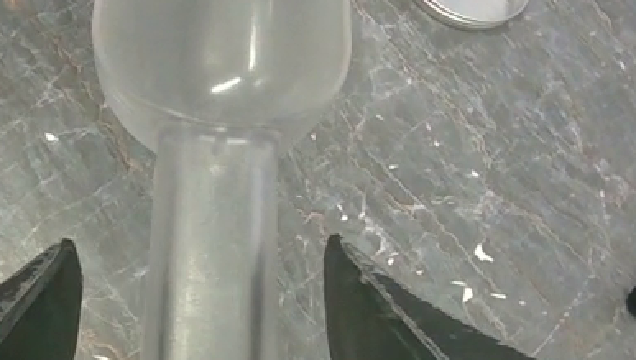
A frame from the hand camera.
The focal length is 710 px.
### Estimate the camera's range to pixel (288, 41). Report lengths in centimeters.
17.6 cm

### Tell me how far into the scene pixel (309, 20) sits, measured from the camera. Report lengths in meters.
0.180 m

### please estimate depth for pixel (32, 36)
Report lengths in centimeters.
35.0 cm

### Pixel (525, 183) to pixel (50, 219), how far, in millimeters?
256 mm

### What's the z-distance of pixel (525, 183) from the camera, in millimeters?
414 mm

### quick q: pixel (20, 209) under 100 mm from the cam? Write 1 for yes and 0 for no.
0

